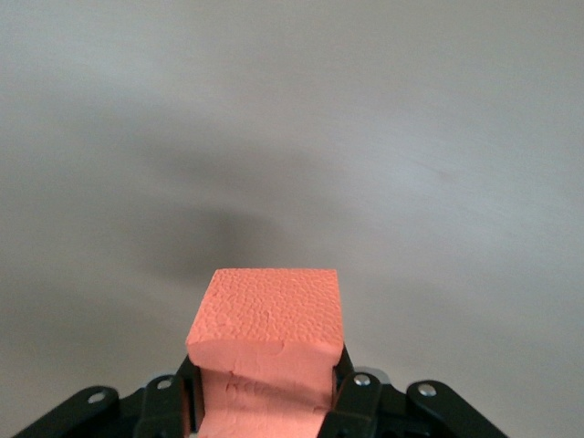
The range from the camera to point (513, 225) is 0.300 m.
Of point (0, 329) and the small matte orange block at pixel (267, 328), nearest the camera position is the small matte orange block at pixel (267, 328).
The scene depth at point (219, 140) is 0.308 m.
In camera coordinates, point (516, 185) has a depth of 0.294 m.
From the lens, point (11, 188) is about 0.331 m away.
A straight line from point (516, 185) to the small matte orange block at pixel (267, 328) would be 0.268 m long.
The real-world distance between point (11, 188) and point (513, 225) is approximately 0.457 m.
